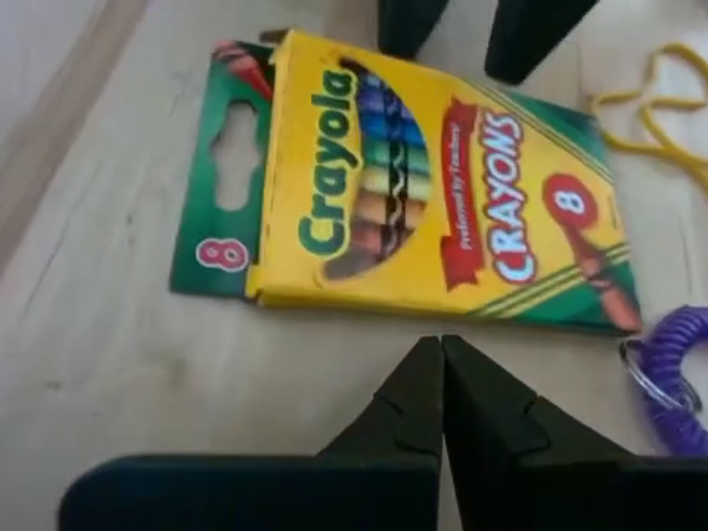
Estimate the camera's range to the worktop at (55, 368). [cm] 8.8 cm
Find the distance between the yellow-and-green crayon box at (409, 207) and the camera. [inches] 4.1 in
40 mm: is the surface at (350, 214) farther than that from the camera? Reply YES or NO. YES
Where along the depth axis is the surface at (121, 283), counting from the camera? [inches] 3.8 in
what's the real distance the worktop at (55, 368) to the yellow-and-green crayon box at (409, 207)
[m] 0.073 m
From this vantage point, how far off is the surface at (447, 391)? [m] 0.085 m
